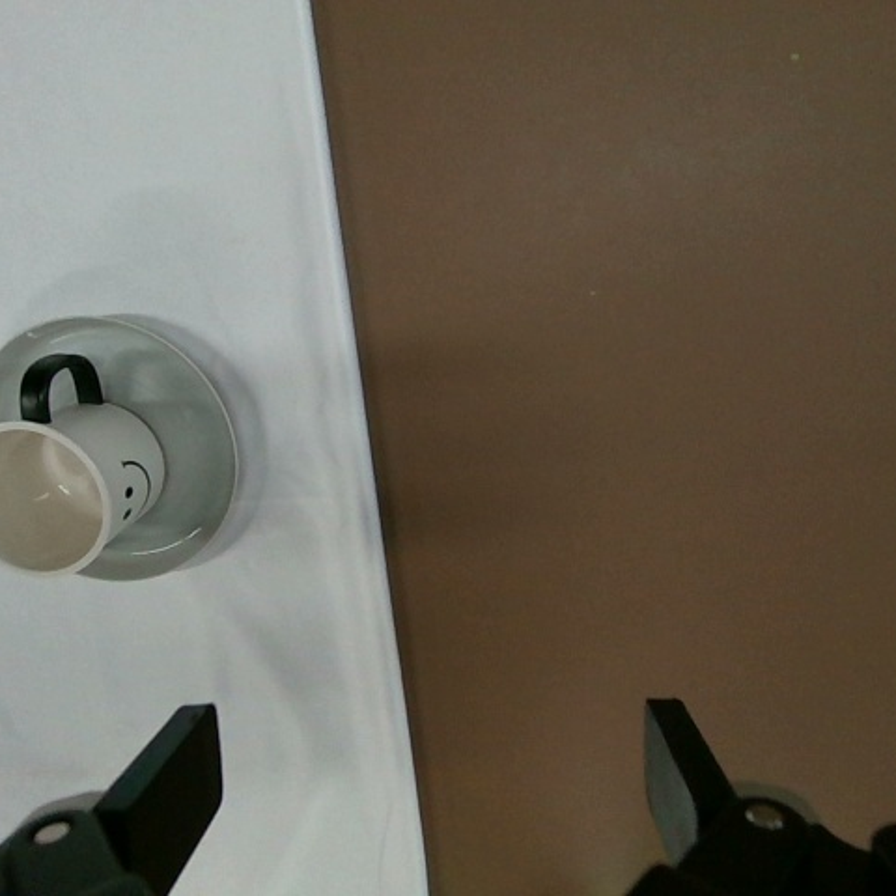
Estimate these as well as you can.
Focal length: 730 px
Are the jaws nearer the mug at [56, 493] or the gray plate at [200, 439]?
A: the gray plate
B: the mug
A
